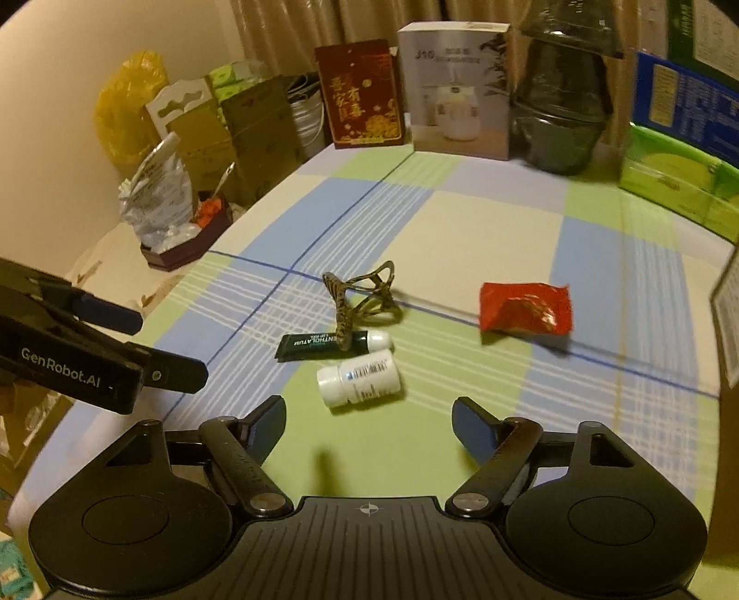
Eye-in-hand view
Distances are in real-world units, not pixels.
How much distance lies between the spot at pixel (x=101, y=397) and the spot at pixel (x=261, y=388), point to point? Tell me briefly.
Answer: Roughly 13.5 centimeters.
is the spot at pixel (x=488, y=353) behind the spot at pixel (x=481, y=226) depth-wise
True or false?
Answer: false
Checking: how far is the spot at pixel (x=213, y=376) from my camera right now? Answer in a sentence.
Answer: That's 24.3 centimeters.
Which sits closer to the camera, the spot at pixel (x=497, y=405) or the spot at pixel (x=261, y=388), in this frame? Tell me briefly.
Answer: Closer: the spot at pixel (x=497, y=405)
distance from camera to the spot at pixel (x=101, y=397)? Tell me briefly.
Answer: Close to 10.0 centimeters.
